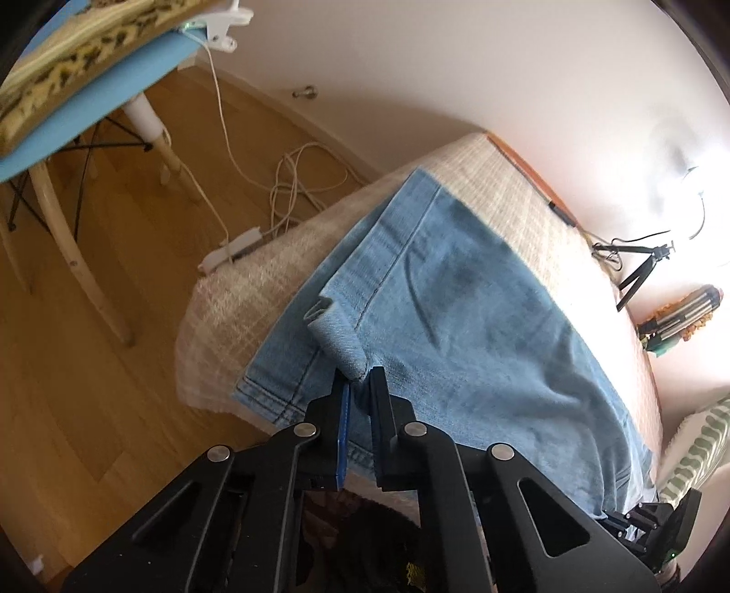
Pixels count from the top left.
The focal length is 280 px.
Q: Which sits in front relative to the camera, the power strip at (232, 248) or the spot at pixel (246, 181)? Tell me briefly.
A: Should be the power strip at (232, 248).
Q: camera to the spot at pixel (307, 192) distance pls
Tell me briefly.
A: About 0.658 metres from the camera.
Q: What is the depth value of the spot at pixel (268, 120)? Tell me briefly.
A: The depth is 0.718 metres.
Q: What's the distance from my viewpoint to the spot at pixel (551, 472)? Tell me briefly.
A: It's roughly 0.163 metres from the lens.
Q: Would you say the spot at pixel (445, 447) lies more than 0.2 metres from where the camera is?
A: No
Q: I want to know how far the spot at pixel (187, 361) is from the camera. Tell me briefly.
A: I'd say 0.166 metres.
